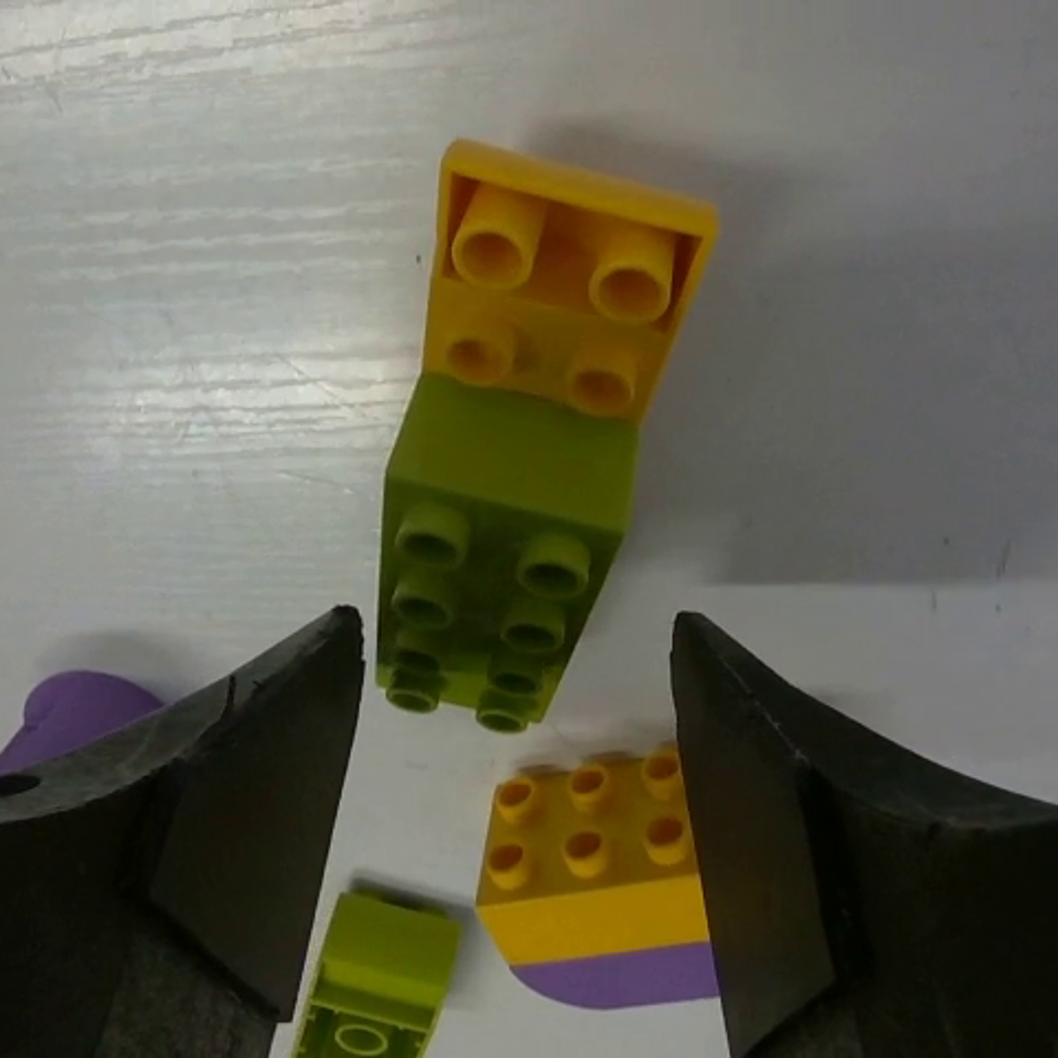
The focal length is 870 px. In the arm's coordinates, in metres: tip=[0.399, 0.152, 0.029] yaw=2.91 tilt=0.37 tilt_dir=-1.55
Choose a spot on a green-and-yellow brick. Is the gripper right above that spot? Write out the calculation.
Green-and-yellow brick: pixel (508, 549)
Going straight down, the gripper lands at: (513, 632)
Gap right in the picture ≈ 0.004 m
Gap up in the picture ≈ 0.029 m
Picture right, in the arm's axes = (cos(yaw), sin(yaw)) = (cos(2.91), sin(2.91)) = (-0.973, 0.230)
Picture up, in the arm's axes = (-sin(yaw), cos(yaw)) = (-0.230, -0.973)
Move = gap right × picture right + gap up × picture up = 0.004 × (-0.973, 0.230) + 0.029 × (-0.230, -0.973) = (-0.011, -0.027) m
Target = tip + move = (0.399, 0.152) + (-0.011, -0.027) = (0.388, 0.125) m
Distance to move = √((-0.011)² + (-0.027)²) = 0.029 m
Lined up (within 0.02 m)? 0.029 ≥ 0.02, so no
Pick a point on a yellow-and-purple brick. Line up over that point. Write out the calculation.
Yellow-and-purple brick: pixel (605, 873)
Going straight down, the gripper lands at: (513, 632)
Gap right in the picture ≈ 0.018 m
Gap up in the picture ≈ -0.049 m
Picture right, in the arm's axes = (cos(yaw), sin(yaw)) = (cos(2.91), sin(2.91)) = (-0.973, 0.230)
Picture up, in the arm's axes = (-sin(yaw), cos(yaw)) = (-0.230, -0.973)
Move = gap right × picture right + gap up × picture up = 0.018 × (-0.973, 0.230) + (-0.049) × (-0.230, -0.973) = (-0.006, 0.052) m
Target = tip + move = (0.399, 0.152) + (-0.006, 0.052) = (0.393, 0.204) m
Distance to move = √((-0.006)² + 0.052²) = 0.052 m
Lined up already (within 0.02 m)? 0.052 ≥ 0.02, so no
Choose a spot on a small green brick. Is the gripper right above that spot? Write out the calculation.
Small green brick: pixel (362, 981)
Going straight down, the gripper lands at: (513, 632)
Gap right in the picture ≈ -0.038 m
Gap up in the picture ≈ -0.105 m
Picture right, in the arm's axes = (cos(yaw), sin(yaw)) = (cos(2.91), sin(2.91)) = (-0.973, 0.230)
Picture up, in the arm's axes = (-sin(yaw), cos(yaw)) = (-0.230, -0.973)
Move = gap right × picture right + gap up × picture up = -0.038 × (-0.973, 0.230) + (-0.105) × (-0.230, -0.973) = (0.061, 0.093) m
Target = tip + move = (0.399, 0.152) + (0.061, 0.093) = (0.460, 0.245) m
Distance to move = √(0.061² + 0.093²) = 0.111 m
Lined up (within 0.02 m)? 0.111 ≥ 0.02, so no
